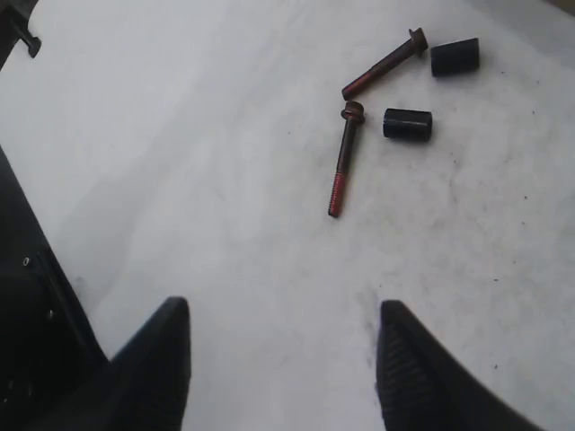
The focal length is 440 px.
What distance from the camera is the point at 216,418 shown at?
324 mm

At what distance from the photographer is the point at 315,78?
1.157 feet

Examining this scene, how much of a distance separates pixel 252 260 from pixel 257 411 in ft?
0.345

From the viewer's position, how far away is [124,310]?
39.1cm

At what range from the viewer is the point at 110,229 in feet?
1.383

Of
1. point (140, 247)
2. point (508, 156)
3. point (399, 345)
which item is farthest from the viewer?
point (140, 247)

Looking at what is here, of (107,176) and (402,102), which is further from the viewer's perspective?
(107,176)

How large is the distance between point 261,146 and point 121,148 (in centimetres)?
16.5

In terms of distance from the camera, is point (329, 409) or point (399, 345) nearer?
point (399, 345)

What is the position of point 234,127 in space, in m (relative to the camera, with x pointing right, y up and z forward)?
(-0.049, 0.059, 0.379)

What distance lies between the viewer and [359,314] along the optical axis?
0.969 ft

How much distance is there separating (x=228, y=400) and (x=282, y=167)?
0.177 meters

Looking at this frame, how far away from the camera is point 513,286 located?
259mm

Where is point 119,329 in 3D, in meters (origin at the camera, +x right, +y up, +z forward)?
(-0.149, -0.116, 0.388)

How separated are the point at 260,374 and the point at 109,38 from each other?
388 mm

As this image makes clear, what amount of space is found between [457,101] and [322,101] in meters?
0.099

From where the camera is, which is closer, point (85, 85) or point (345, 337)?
point (345, 337)

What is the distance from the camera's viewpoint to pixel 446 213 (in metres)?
0.285

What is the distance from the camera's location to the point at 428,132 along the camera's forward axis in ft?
0.974

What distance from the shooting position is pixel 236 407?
319 mm

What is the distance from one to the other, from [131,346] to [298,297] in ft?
0.759

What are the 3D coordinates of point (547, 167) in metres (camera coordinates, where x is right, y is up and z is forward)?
(0.152, 0.017, 0.265)

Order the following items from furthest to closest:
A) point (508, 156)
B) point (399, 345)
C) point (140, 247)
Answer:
point (140, 247) → point (508, 156) → point (399, 345)
